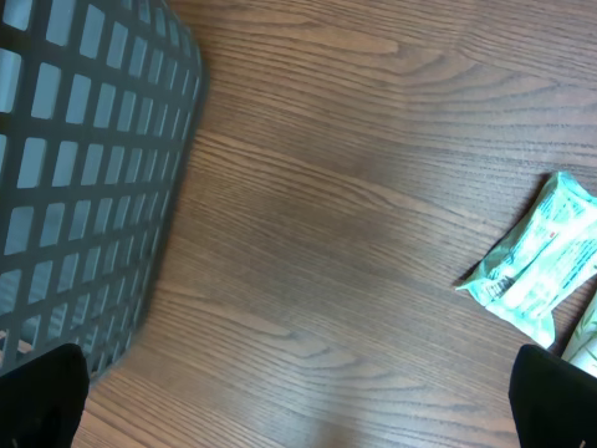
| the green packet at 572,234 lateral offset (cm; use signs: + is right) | 21.5 |
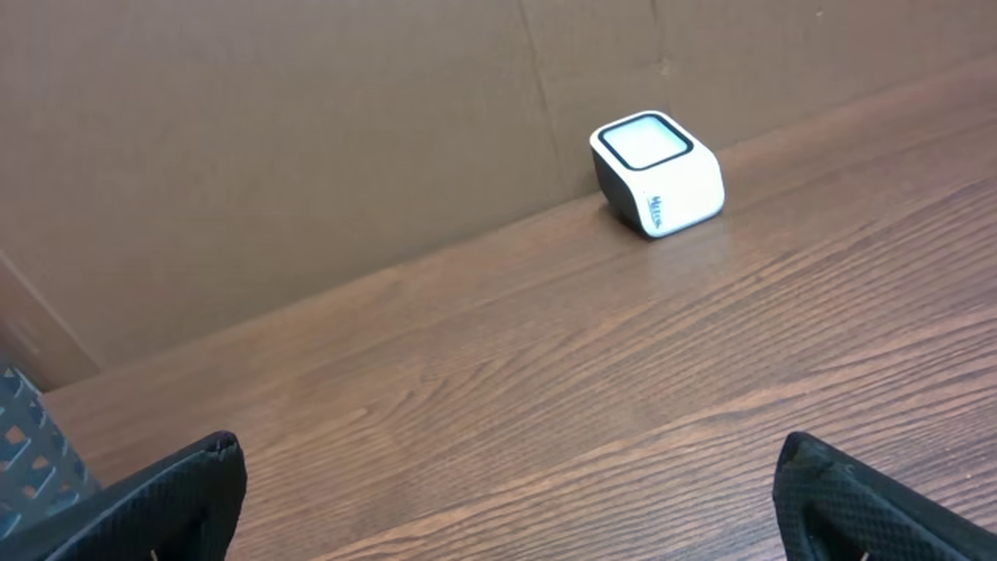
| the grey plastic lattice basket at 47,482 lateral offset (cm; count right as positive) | -25.5 |
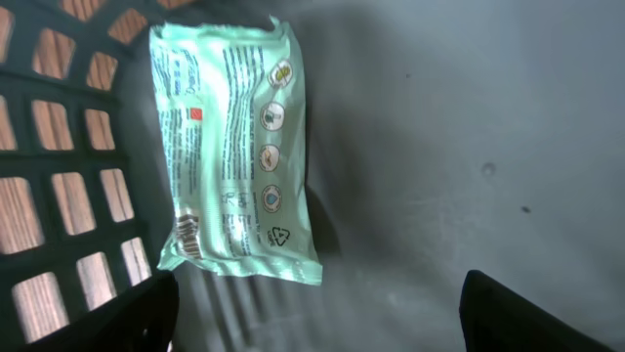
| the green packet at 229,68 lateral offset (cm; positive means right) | -3.6 |
